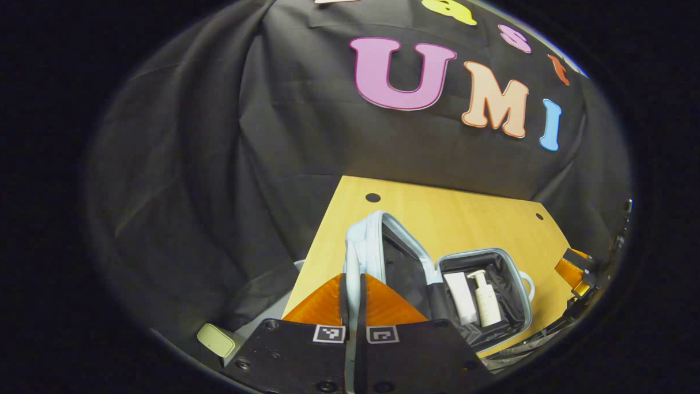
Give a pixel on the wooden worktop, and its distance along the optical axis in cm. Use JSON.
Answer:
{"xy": [450, 219], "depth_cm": 55.5}

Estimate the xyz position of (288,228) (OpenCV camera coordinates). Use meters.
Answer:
(-0.321, 0.183, 0.912)

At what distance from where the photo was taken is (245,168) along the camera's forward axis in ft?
2.02

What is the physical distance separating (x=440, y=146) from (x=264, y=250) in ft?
3.00

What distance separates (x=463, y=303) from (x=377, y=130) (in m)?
0.62

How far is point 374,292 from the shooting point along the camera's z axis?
10.3cm

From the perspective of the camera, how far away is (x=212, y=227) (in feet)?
1.69

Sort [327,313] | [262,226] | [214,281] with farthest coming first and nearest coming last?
[262,226] > [214,281] > [327,313]

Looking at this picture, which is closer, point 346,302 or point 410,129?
point 346,302

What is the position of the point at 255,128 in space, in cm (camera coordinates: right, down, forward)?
(-34.4, -28.3, 56.6)

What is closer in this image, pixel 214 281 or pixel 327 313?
pixel 327 313

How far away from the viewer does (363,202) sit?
24.51 inches

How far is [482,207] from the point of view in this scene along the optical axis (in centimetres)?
60.7

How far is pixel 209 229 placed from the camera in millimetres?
502

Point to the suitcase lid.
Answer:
(392, 259)

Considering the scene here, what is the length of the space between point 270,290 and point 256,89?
1.05 m

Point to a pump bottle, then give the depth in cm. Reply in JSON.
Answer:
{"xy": [487, 297], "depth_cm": 24.8}

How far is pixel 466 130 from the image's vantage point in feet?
1.71

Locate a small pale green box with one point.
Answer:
[216,340]

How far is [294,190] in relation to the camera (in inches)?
31.04

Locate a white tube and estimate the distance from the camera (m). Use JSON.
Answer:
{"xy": [458, 288], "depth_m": 0.303}

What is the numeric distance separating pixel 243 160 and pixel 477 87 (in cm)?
88.3
